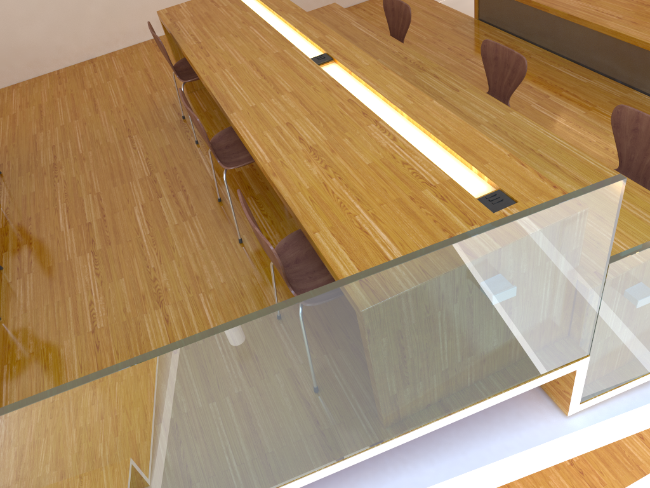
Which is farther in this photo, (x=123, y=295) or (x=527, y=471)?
(x=123, y=295)

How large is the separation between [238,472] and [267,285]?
973 mm

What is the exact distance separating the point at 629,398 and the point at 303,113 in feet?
5.84

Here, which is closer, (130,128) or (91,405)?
(91,405)

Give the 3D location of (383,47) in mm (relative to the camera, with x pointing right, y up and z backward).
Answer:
(363, 1227, -3516)

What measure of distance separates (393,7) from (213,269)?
7.81 ft

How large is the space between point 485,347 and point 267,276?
1.15 metres

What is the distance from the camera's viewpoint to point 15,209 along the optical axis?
3.42 metres

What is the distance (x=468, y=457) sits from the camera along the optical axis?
2138 millimetres

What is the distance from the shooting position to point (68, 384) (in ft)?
4.25

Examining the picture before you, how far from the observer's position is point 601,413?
7.33 ft

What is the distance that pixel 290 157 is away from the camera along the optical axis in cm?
216

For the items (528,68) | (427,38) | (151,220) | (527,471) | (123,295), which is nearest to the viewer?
(527,471)

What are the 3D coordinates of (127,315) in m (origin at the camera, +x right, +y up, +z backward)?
(-0.90, -0.32, -2.56)

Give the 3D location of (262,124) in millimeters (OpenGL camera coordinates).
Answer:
(-266, 507, -2398)

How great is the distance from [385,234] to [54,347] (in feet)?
5.39

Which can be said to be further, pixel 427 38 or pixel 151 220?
pixel 427 38

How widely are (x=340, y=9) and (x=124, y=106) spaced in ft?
5.80

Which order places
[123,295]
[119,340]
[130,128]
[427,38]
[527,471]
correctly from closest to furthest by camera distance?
[527,471], [119,340], [123,295], [130,128], [427,38]

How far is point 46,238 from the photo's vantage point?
10.3 ft

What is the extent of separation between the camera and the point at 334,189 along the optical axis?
1960mm

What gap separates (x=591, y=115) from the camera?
3.63 meters

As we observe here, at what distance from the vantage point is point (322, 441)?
1753 mm
